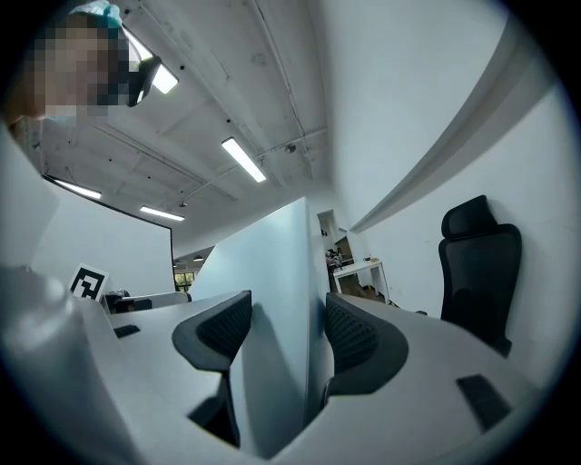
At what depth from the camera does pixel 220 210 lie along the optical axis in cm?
454.5

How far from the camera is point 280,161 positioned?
9.710 feet

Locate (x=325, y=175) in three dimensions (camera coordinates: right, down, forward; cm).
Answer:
(112.9, -143.8, 364.1)

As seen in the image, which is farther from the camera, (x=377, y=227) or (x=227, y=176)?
(x=227, y=176)

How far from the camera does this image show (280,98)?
1.593m

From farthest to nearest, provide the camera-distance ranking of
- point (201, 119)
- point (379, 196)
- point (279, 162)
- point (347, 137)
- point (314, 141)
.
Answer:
point (279, 162)
point (314, 141)
point (201, 119)
point (347, 137)
point (379, 196)

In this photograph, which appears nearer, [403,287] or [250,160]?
[403,287]

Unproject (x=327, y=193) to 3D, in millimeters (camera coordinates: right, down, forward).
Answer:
(1128, -889, 3543)

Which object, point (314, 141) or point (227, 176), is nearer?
point (314, 141)

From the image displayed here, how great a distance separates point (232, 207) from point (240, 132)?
267.6 cm

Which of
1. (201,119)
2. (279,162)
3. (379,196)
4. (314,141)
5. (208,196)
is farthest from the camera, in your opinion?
(208,196)

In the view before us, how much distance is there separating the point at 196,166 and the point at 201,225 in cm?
276.4

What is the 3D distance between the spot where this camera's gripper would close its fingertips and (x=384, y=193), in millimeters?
1373

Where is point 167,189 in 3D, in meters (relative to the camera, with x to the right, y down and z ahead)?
(-3.251, -1.043, 3.061)

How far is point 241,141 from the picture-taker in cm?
232.6

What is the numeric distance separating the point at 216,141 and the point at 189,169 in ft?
3.252

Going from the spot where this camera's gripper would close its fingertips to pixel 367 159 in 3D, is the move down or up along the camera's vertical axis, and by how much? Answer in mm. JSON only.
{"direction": "up", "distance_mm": 730}

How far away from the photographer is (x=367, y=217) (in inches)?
75.36

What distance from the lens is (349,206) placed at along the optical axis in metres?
2.481

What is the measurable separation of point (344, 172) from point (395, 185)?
1329 millimetres

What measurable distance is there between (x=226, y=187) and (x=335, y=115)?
323.4 centimetres

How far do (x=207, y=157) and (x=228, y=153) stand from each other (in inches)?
17.57

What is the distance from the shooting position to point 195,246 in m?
4.647

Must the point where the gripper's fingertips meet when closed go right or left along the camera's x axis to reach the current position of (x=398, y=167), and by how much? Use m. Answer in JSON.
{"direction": "right", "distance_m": 0.796}

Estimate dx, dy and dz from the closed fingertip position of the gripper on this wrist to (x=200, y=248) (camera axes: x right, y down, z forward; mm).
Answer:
(-3102, 730, 4456)

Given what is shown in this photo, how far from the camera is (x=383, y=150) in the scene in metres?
0.852

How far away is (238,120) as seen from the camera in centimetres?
168.8
